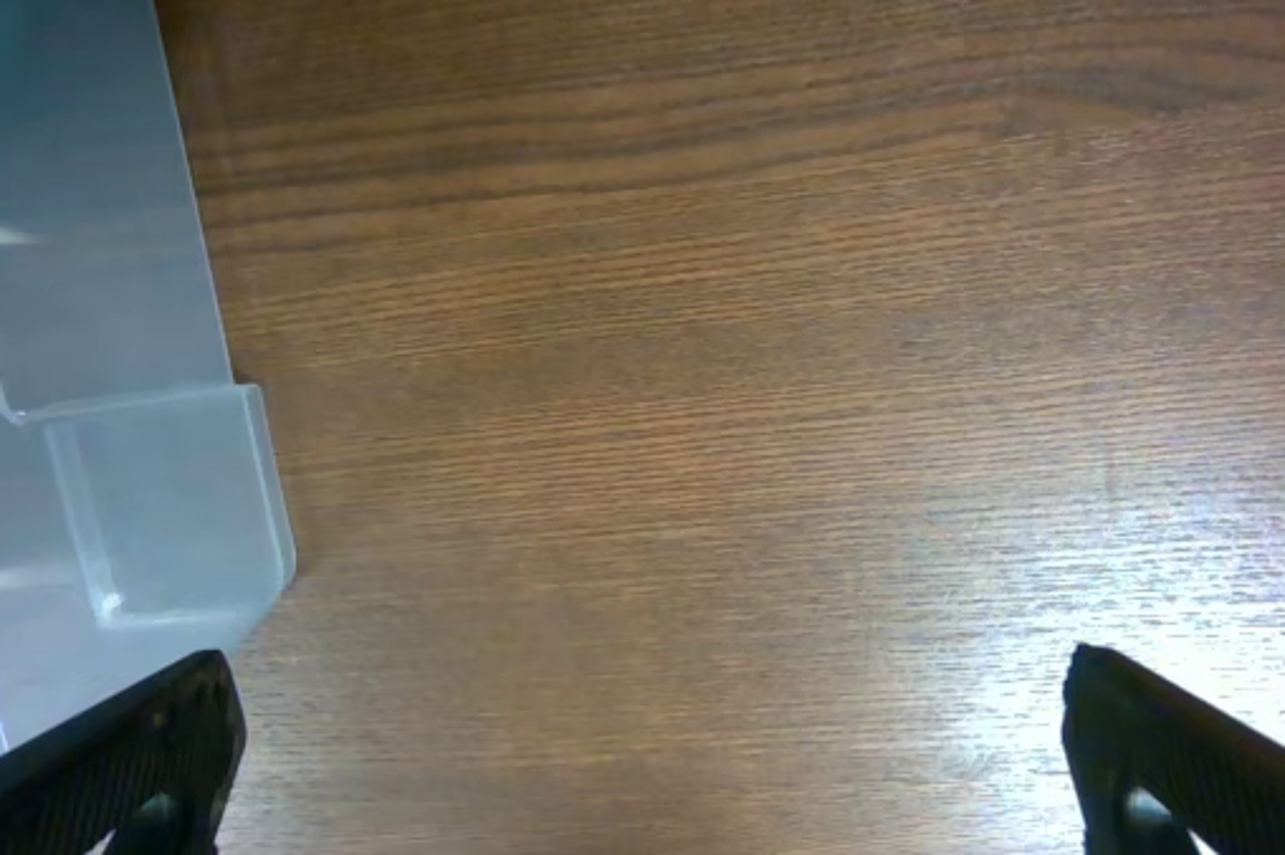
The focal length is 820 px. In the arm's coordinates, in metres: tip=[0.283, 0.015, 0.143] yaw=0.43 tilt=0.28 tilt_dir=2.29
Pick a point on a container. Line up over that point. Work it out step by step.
Container: pixel (64, 535)
Spot straight below the gripper: (676, 434)
Offset right in the image ≈ -0.202 m
Offset up in the image ≈ -0.039 m
Image right, in the arm's axes = (cos(yaw), sin(yaw)) = (cos(0.43), sin(0.43)) = (0.909, 0.417)
Image up, in the arm's axes = (-sin(yaw), cos(yaw)) = (-0.417, 0.909)
Move = offset right · image right + offset up · image up = -0.202 · (0.909, 0.417) + (-0.039) · (-0.417, 0.909) = (-0.167, -0.120) m
Goal = tip + move = (0.283, 0.015) + (-0.167, -0.120) = (0.116, -0.105) m
Length of the move = √((-0.167)² + (-0.120)²) = 0.206 m
Already lined up (within 0.02 m)? 0.206 ≥ 0.02, so no
